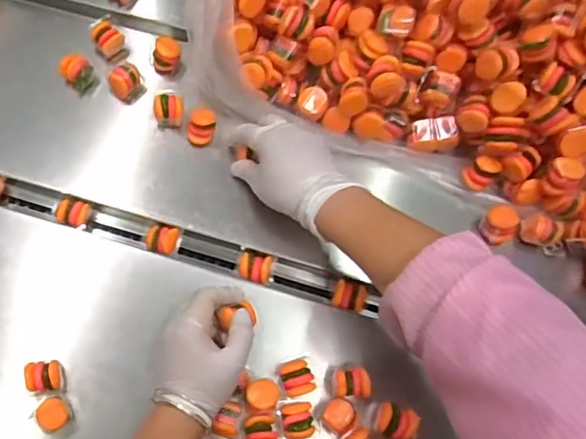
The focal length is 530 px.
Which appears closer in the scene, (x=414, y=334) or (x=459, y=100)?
(x=414, y=334)

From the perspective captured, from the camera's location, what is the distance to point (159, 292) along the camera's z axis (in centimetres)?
80.0

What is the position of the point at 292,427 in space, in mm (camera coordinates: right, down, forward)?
(-3, 194, 485)

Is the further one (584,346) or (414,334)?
(414,334)

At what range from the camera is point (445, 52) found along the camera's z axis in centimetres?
61.6

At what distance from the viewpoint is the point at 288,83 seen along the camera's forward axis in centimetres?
61.9

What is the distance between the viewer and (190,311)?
1.518 ft

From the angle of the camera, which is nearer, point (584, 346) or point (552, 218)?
point (584, 346)

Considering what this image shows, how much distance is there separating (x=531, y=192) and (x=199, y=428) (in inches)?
16.28

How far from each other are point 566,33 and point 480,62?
0.094 meters

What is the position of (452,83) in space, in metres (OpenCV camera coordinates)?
(0.151, -0.131, 0.604)

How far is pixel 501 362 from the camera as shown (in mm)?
355

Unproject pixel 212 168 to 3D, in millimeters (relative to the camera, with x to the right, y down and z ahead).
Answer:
(-93, -54, 591)

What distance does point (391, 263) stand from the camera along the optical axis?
1.493 ft

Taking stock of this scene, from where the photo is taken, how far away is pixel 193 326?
45.4cm

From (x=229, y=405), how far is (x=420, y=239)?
223 mm

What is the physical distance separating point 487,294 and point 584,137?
0.894 ft

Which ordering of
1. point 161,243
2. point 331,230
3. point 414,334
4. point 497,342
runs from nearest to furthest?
point 497,342 → point 414,334 → point 331,230 → point 161,243

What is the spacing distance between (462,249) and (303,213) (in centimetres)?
13.9

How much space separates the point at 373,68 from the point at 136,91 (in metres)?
0.253

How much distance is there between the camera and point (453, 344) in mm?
389

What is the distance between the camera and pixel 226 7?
21.65 inches

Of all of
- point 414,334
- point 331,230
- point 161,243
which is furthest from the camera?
point 161,243
